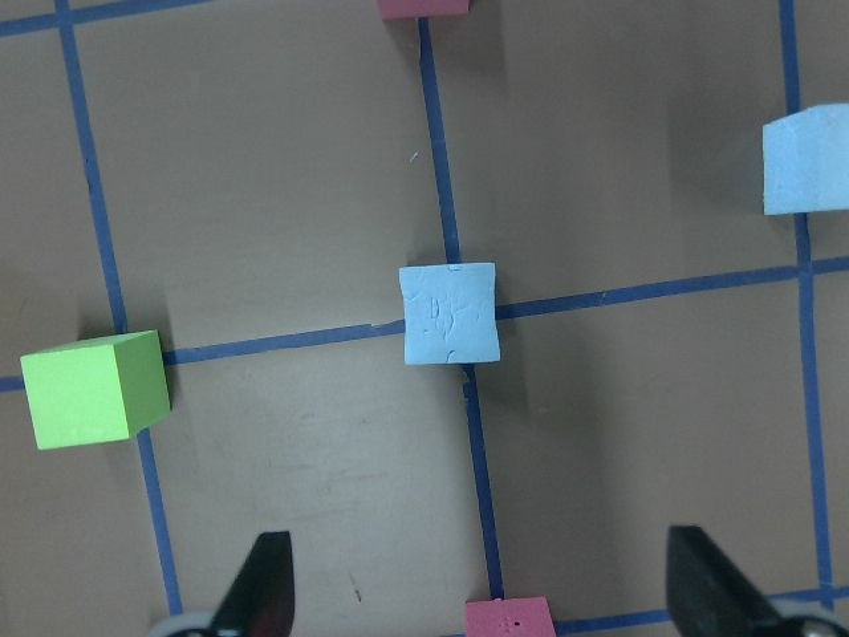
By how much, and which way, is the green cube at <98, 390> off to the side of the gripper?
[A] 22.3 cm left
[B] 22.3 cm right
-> A
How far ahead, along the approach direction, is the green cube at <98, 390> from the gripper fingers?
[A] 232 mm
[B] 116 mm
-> A
